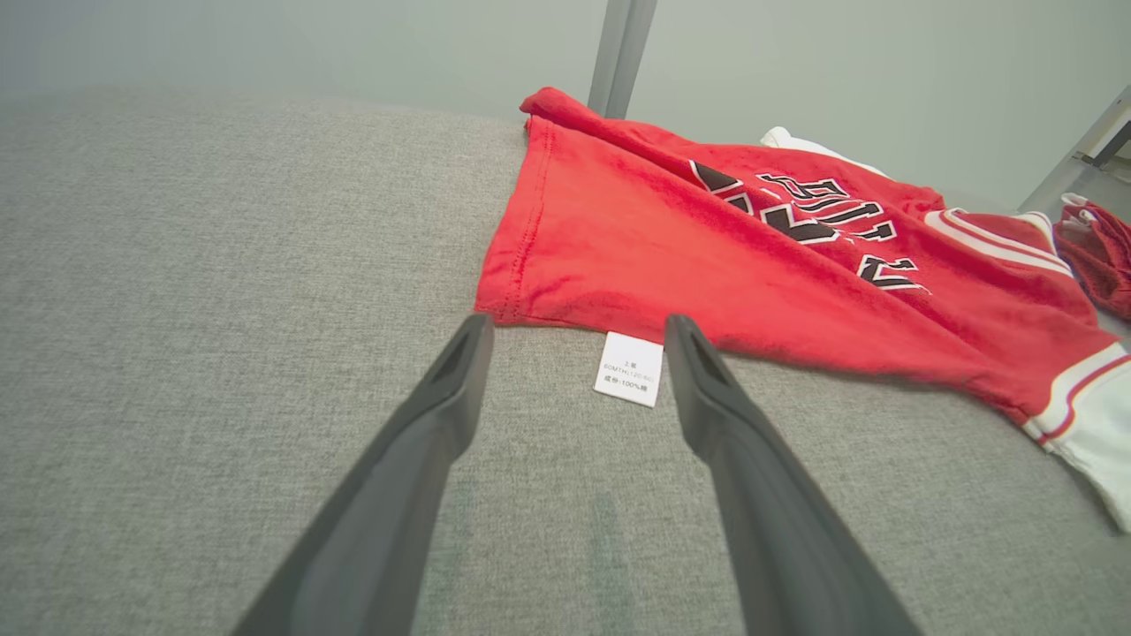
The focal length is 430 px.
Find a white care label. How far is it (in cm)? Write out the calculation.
Pixel: (633, 356)
Opposite edges: (601, 361), (659, 376)
Size in pixels = sqrt((659 - 601)^2 + (376 - 361)^2) = 60 px
True size: about 2.6 cm
Distance from the camera = focal length * true size / size in pixels = 430 * 2.6 / 60 = 18.6 cm
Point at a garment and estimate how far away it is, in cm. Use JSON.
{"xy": [823, 266], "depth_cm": 24.8}
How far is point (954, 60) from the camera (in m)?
0.710
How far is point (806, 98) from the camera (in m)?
0.729
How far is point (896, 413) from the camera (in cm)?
19.8
